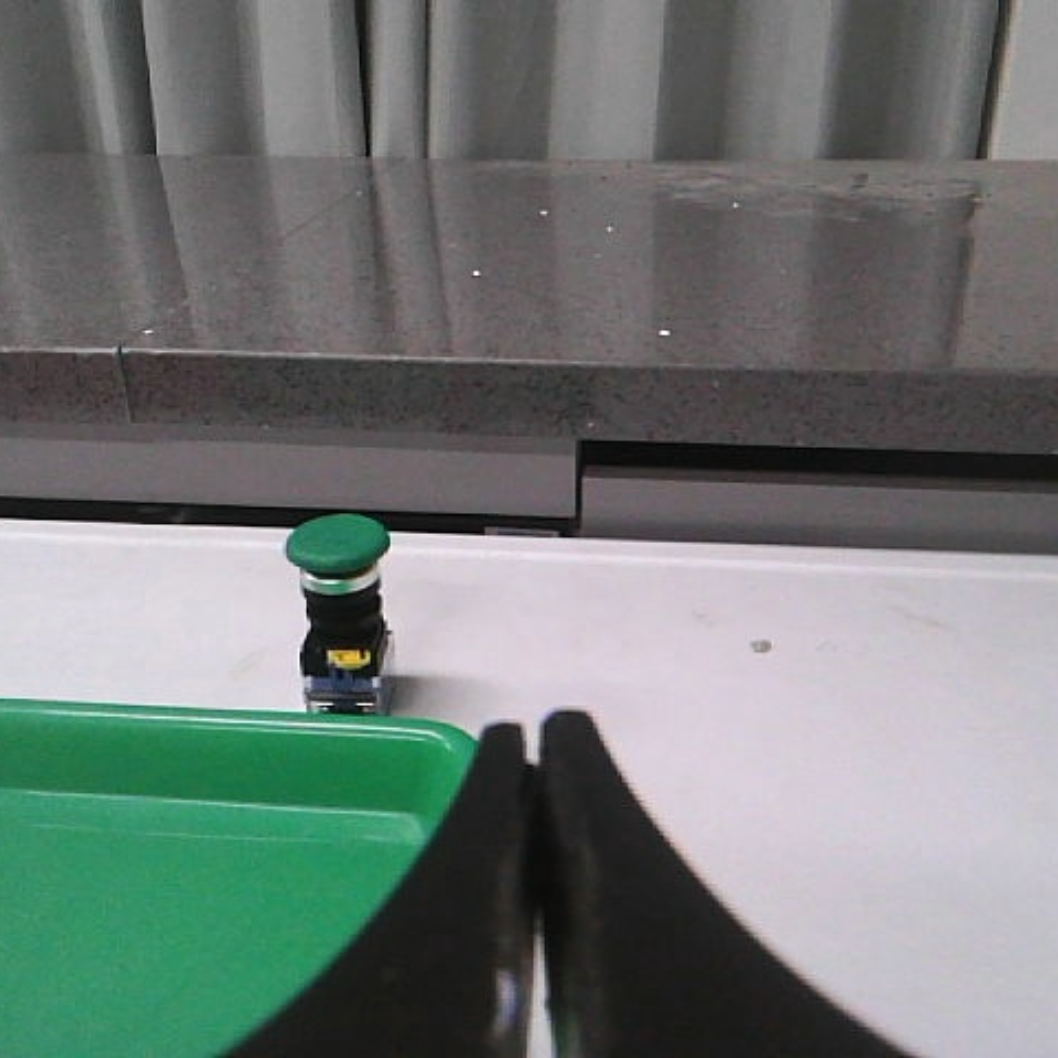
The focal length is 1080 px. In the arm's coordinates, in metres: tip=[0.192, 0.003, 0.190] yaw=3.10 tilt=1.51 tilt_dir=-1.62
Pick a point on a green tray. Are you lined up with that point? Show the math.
Green tray: pixel (65, 880)
Where the gripper would land if it went straight down: below the image
Error right in the image ≈ -0.152 m
Error up in the image ≈ 0.177 m
Image right, in the arm's axes = (cos(yaw), sin(yaw)) = (cos(3.10), sin(3.10)) = (-0.999, 0.042)
Image up, in the arm's axes = (-sin(yaw), cos(yaw)) = (-0.042, -0.999)
Move = error right × image right + error up × image up = -0.152 × (-0.999, 0.042) + 0.177 × (-0.042, -0.999) = (0.144, -0.183) m
Goal = tip + move = (0.192, 0.003) + (0.144, -0.183) = (0.336, -0.180) m
Length of the move = √(0.144² + (-0.183)²) = 0.233 m
Lined up (within 0.02 m)? 0.233 ≥ 0.02, so no
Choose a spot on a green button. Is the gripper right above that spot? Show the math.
Green button: pixel (329, 545)
Where the gripper would land if it went straight down: below the image
Error right in the image ≈ -0.076 m
Error up in the image ≈ 0.262 m
Image right, in the arm's axes = (cos(yaw), sin(yaw)) = (cos(3.10), sin(3.10)) = (-0.999, 0.042)
Image up, in the arm's axes = (-sin(yaw), cos(yaw)) = (-0.042, -0.999)
Move = error right × image right + error up × image up = -0.076 × (-0.999, 0.042) + 0.262 × (-0.042, -0.999) = (0.065, -0.265) m
Goal = tip + move = (0.192, 0.003) + (0.065, -0.265) = (0.257, -0.262) m
Length of the move = √(0.065² + (-0.265)²) = 0.273 m
Lined up (within 0.02 m)? 0.273 ≥ 0.02, so no
